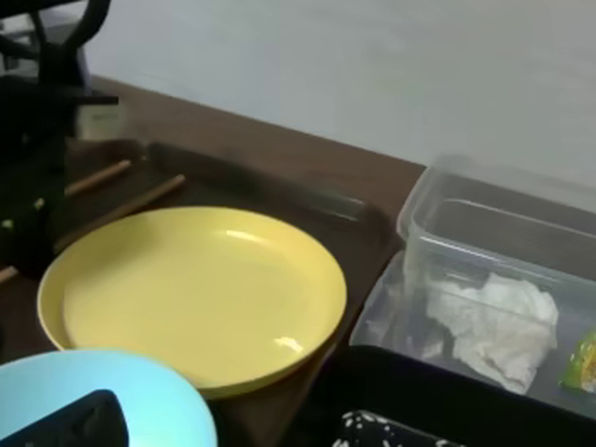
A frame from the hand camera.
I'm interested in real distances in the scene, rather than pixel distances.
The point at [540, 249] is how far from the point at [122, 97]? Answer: ~0.538 metres
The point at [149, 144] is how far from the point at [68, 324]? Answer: ~0.253 metres
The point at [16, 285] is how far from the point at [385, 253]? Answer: ~0.256 metres
